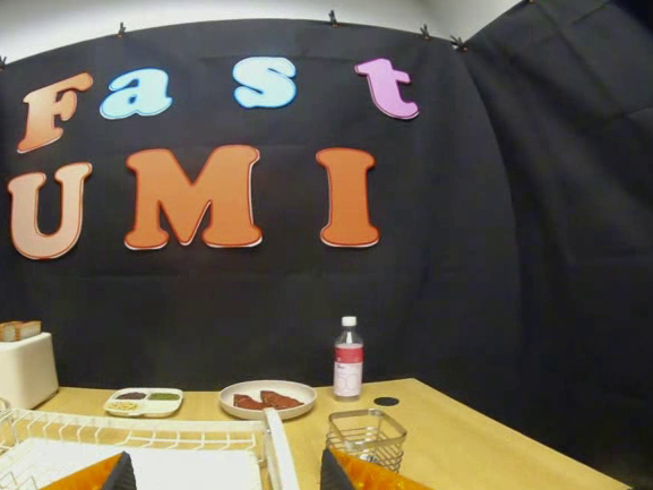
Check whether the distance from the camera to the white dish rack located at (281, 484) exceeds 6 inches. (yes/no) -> Yes
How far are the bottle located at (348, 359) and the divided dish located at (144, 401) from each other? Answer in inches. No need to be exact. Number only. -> 17
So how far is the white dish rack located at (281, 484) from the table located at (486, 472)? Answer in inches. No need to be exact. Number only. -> 12
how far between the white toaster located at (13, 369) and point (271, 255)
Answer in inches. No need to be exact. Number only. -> 25
